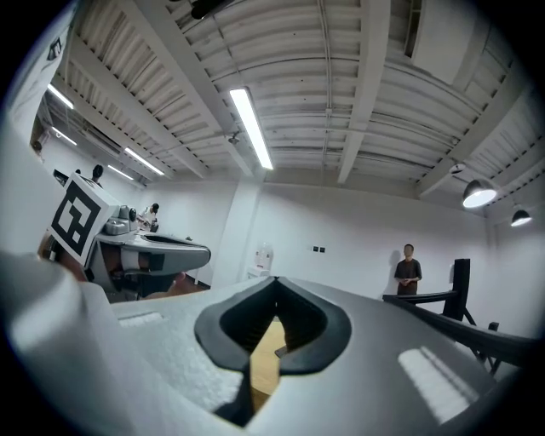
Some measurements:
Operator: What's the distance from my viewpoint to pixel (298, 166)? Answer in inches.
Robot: Roughly 95.0in.
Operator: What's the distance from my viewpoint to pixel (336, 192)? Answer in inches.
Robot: Roughly 88.1in.
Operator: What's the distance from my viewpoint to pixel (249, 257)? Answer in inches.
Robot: Roughly 88.6in.
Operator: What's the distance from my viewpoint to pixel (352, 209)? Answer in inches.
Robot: Roughly 82.9in.
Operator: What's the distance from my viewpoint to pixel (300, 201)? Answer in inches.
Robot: Roughly 92.5in.
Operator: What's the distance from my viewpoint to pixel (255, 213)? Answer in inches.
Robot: Roughly 95.8in.
